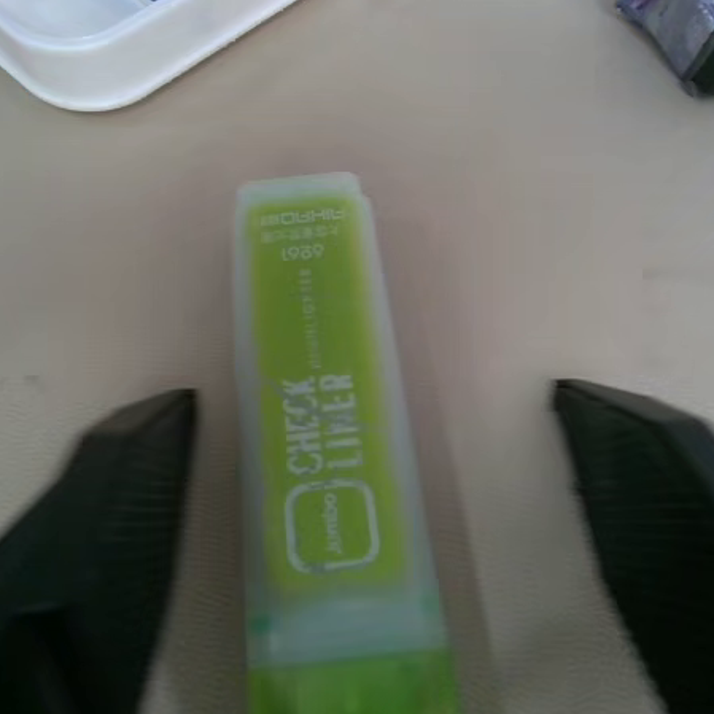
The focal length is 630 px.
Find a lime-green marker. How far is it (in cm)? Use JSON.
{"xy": [349, 652], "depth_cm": 7.2}
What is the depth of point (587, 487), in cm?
8.3
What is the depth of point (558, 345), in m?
0.108
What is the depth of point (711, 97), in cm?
14.0
